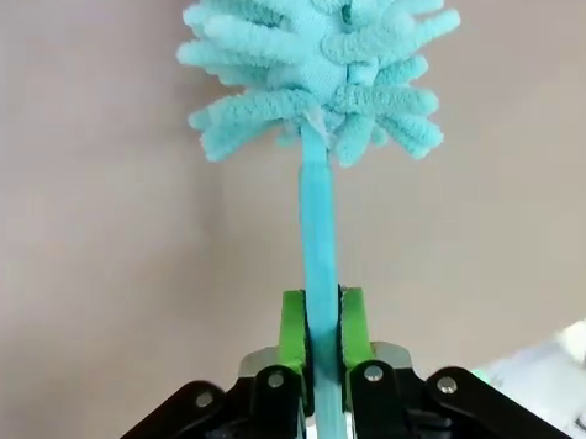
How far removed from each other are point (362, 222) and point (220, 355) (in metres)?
0.128

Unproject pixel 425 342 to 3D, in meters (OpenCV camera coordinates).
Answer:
(0.099, 0.094, 0.322)

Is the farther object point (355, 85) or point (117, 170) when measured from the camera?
point (117, 170)

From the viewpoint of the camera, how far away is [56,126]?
0.750 feet

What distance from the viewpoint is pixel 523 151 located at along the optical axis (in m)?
0.308

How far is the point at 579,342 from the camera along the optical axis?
55.2cm

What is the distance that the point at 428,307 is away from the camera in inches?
12.42

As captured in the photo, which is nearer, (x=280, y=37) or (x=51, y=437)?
(x=280, y=37)

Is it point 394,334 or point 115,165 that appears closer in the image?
point 115,165

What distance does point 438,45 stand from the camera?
0.272 m

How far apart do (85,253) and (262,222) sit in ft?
0.359

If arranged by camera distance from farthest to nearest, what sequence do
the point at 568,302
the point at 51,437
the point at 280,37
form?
the point at 568,302, the point at 51,437, the point at 280,37

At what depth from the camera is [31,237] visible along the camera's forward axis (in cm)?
23.8

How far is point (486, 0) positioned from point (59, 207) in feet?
1.033

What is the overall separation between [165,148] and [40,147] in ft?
0.250

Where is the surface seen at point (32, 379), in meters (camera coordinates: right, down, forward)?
(-0.178, 0.108, 0.255)

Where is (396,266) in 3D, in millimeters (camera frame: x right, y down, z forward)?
(71, 33, 301)

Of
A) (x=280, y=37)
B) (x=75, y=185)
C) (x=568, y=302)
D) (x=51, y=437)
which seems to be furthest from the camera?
(x=568, y=302)

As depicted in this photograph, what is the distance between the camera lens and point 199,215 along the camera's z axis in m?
0.261

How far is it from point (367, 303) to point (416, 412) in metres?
0.206

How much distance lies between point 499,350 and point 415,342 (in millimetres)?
91

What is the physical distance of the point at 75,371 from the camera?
0.859 ft

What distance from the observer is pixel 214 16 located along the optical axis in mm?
100
